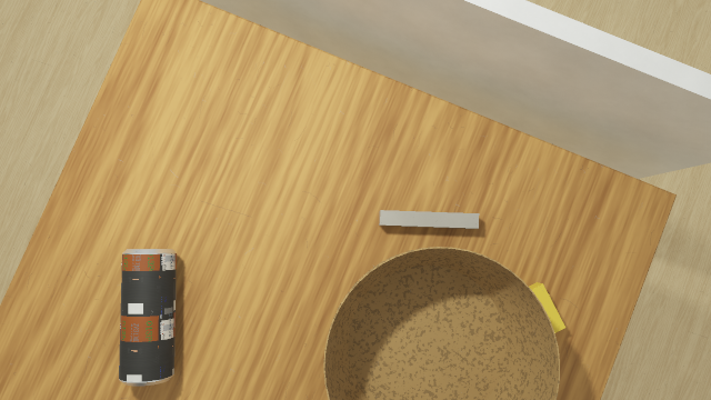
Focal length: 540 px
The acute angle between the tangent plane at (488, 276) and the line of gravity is 17°.
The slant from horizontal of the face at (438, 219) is 0°.
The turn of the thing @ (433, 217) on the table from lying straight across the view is 2°.
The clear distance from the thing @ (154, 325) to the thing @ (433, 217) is 21.6 centimeters.
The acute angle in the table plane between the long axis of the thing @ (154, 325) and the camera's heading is 2°.
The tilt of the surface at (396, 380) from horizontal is 0°.
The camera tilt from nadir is 4°.
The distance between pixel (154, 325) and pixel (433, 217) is 30.3 centimeters.
